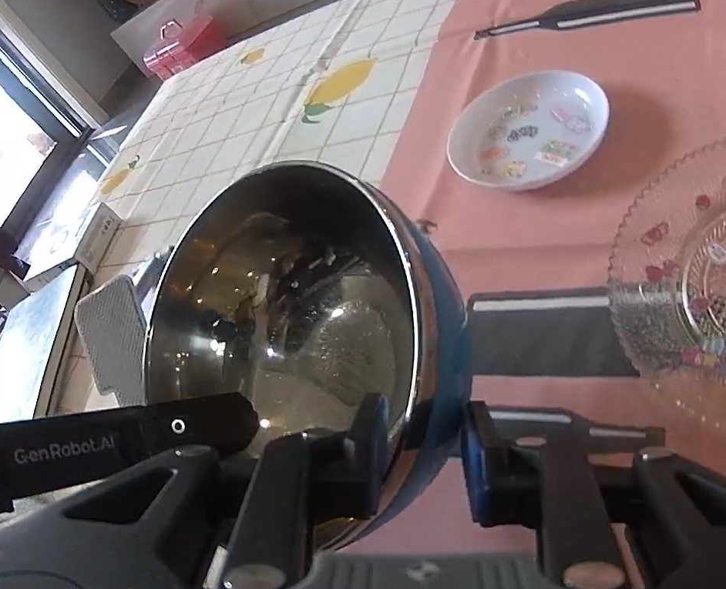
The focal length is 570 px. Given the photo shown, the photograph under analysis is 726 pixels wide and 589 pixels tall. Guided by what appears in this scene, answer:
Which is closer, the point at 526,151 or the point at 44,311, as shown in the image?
the point at 526,151

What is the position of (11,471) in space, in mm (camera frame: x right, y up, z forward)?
(-86, -43, 117)

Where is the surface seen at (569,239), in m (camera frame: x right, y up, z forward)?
(0.098, 0.026, 0.262)

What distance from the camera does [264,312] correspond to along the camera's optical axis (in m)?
0.201

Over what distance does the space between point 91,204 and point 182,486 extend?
2.195 feet

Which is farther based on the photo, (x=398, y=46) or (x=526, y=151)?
(x=398, y=46)

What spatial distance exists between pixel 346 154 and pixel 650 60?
218 millimetres

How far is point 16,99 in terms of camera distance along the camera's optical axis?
224.0 centimetres

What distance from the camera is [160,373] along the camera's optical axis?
0.621 feet

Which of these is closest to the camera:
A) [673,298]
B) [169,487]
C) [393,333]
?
[169,487]

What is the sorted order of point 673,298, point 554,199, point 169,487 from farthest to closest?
point 554,199 → point 673,298 → point 169,487

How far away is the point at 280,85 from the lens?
53.7 cm

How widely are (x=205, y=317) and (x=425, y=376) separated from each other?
0.103m

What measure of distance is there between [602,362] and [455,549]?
9.6 centimetres

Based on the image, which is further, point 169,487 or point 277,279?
point 277,279

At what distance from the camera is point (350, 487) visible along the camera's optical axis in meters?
0.090

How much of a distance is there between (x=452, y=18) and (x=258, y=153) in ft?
0.660

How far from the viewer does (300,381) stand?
0.632 feet

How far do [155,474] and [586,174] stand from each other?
0.854 ft

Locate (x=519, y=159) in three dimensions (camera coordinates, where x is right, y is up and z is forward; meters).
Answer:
(0.086, 0.075, 0.307)

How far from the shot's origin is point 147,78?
239.0 centimetres

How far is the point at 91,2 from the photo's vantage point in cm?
225.2

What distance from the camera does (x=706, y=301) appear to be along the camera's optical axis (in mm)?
203
